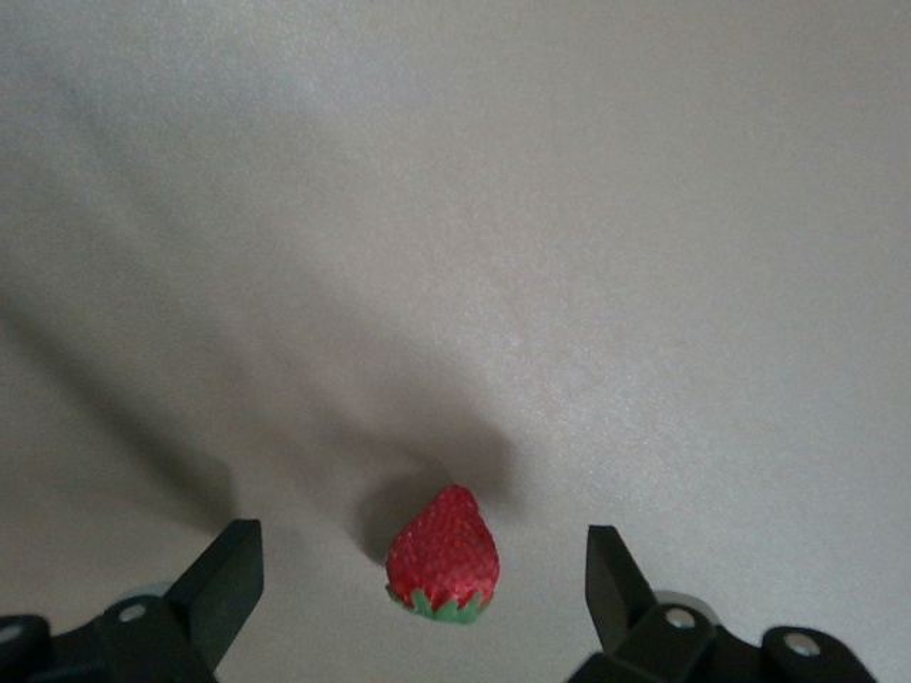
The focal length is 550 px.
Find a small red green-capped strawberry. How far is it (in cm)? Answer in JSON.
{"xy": [443, 557], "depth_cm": 14.2}
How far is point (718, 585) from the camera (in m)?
0.191
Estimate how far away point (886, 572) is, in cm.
20.3
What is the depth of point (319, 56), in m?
0.143
